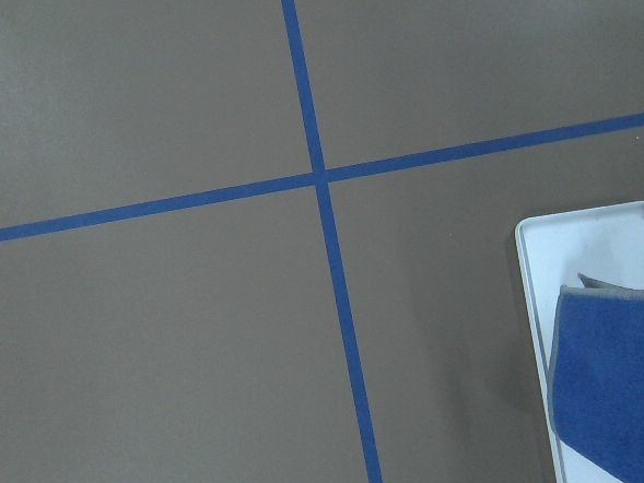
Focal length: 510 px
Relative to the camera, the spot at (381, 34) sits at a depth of 397 millimeters.
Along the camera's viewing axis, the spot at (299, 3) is 399 millimeters out.
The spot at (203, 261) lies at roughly 386 millimeters from the camera.
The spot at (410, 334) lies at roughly 380 millimeters from the camera.
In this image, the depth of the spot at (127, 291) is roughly 385 millimeters.
